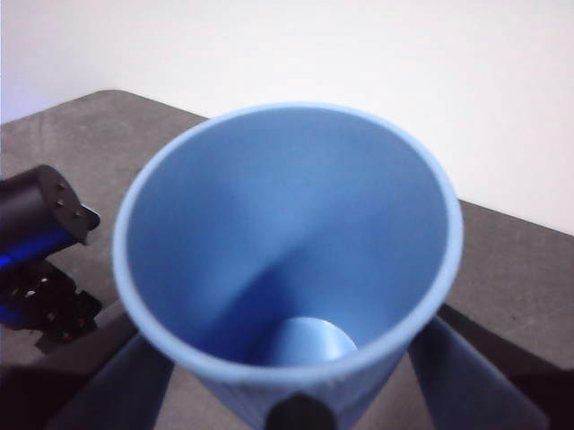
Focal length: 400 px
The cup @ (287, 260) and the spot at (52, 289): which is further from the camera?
That would be the spot at (52, 289).

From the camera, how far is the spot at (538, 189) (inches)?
Roughly 28.5 inches.

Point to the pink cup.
I don't see a pink cup.

